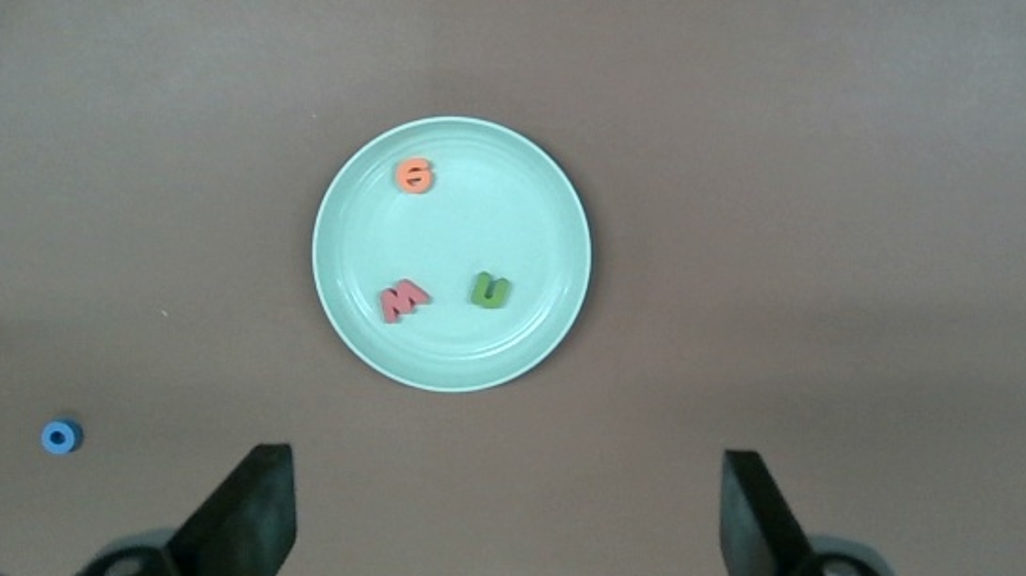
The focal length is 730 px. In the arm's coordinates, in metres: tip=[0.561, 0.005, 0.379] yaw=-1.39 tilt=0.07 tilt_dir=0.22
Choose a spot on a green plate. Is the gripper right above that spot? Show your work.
Green plate: at (518, 198)
Where the gripper would land: (543, 257)
Offset right in the image ≈ -0.018 m
Offset up in the image ≈ 0.043 m
Image right, in the arm's axes = (cos(yaw), sin(yaw)) = (cos(-1.39), sin(-1.39)) = (0.180, -0.984)
Image up, in the arm's axes = (-sin(yaw), cos(yaw)) = (0.984, 0.180)
Move = offset right × image right + offset up × image up = -0.018 × (0.180, -0.984) + 0.043 × (0.984, 0.180) = (0.039, 0.025) m
Target = tip + move = (0.561, 0.005) + (0.039, 0.025) = (0.600, 0.030) m
Length of the move = √(0.039² + 0.025²) = 0.046 m
Lined up (within 0.02 m)? 0.046 ≥ 0.02, so no
